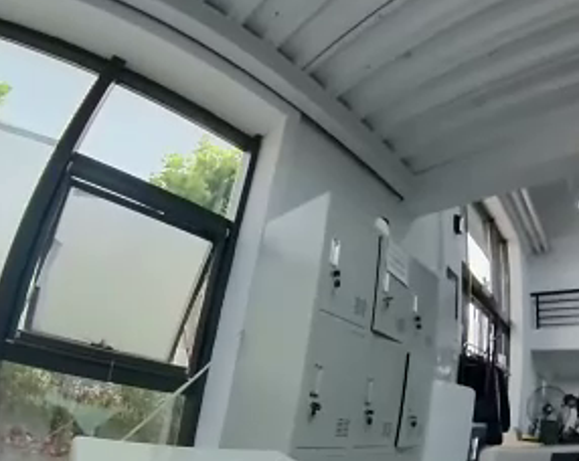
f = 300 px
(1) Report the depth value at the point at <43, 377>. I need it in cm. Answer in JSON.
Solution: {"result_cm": 96.0}
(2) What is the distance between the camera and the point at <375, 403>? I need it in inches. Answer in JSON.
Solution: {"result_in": 40.8}
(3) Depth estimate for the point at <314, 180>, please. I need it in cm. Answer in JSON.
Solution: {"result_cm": 190.9}
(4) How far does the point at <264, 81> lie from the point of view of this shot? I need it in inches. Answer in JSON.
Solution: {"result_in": 71.2}
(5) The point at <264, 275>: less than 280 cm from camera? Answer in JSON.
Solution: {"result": true}
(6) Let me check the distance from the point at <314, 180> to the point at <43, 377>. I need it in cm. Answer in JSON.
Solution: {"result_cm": 175.9}
